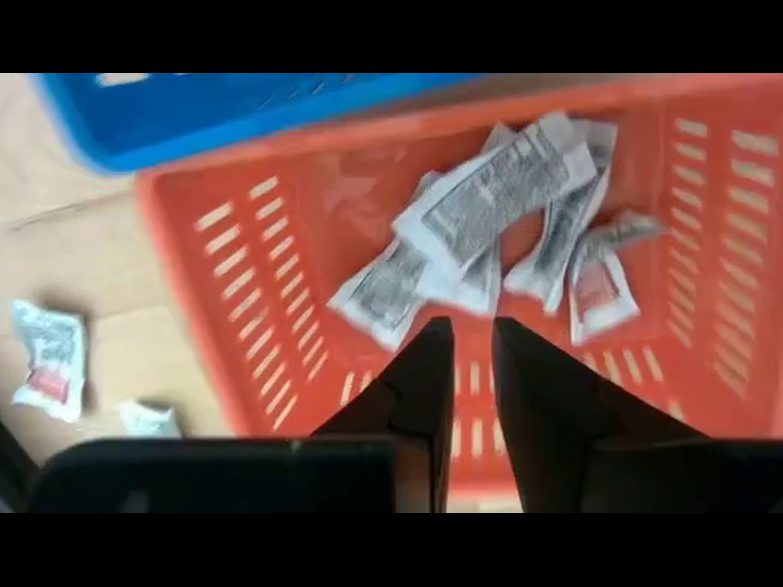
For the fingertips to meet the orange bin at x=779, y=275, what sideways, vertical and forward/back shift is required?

0.073 m right, 0.011 m up, 0.007 m forward.

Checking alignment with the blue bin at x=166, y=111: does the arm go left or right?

Left.

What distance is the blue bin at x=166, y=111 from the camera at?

About 0.124 m.

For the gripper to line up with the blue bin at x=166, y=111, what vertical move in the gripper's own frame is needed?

0.046 m up.

